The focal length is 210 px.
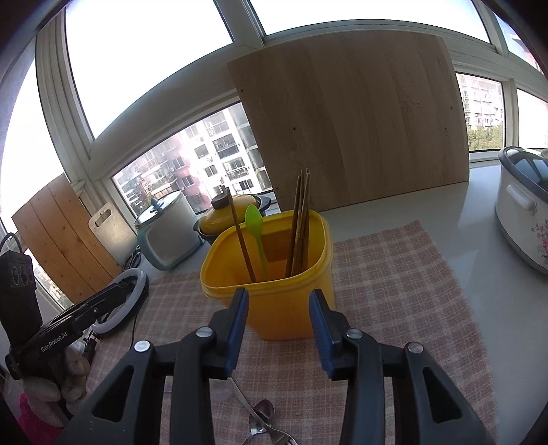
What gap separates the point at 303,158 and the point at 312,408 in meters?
0.454

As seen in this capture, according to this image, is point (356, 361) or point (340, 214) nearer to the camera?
point (356, 361)

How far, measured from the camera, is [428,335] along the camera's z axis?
0.644 ft

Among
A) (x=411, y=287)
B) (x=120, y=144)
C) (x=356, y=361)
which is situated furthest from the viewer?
(x=120, y=144)

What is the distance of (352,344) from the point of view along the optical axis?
69 mm

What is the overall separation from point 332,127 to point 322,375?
44.7 cm

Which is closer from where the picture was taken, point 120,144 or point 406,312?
point 406,312

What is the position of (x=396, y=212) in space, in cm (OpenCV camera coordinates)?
(26.2, -5.6, 40.4)

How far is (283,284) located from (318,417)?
17.3 centimetres

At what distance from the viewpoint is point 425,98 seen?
310mm

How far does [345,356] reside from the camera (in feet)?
0.221

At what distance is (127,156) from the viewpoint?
20.25 inches

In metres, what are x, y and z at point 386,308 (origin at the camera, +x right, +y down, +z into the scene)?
(0.156, 0.099, 0.255)

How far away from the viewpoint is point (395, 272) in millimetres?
293

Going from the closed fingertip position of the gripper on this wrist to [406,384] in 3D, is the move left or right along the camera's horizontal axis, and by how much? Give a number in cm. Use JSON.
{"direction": "right", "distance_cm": 4.4}

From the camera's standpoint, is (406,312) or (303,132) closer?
(406,312)

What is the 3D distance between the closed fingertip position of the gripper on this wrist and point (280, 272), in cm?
18.6

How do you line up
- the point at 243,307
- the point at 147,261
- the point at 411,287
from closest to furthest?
the point at 243,307
the point at 411,287
the point at 147,261

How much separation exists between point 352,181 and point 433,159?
22.9 centimetres

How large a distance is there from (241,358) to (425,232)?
379 mm

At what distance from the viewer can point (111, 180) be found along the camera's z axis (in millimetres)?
606

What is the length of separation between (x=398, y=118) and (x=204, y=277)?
0.487 metres

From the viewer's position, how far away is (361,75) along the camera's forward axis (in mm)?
318

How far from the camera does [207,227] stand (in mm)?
450

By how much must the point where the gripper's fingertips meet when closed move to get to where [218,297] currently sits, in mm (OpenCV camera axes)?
(-58, 22, 67)

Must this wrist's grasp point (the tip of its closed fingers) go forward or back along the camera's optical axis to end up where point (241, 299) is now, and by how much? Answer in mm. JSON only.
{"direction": "back", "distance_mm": 28}

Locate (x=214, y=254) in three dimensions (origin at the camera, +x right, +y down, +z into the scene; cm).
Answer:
(-7.7, 2.0, 25.6)
